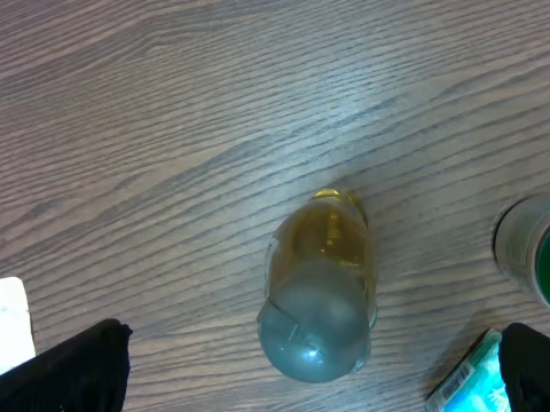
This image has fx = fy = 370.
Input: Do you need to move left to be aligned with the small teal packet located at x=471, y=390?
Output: nope
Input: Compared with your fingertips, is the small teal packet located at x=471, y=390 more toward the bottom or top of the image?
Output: The small teal packet located at x=471, y=390 is nearer the bottom of the image than the fingertips.
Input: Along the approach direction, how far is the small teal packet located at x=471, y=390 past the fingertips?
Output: 96 mm more.
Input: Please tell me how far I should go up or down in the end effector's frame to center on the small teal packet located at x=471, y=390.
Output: Shift 138 mm down.
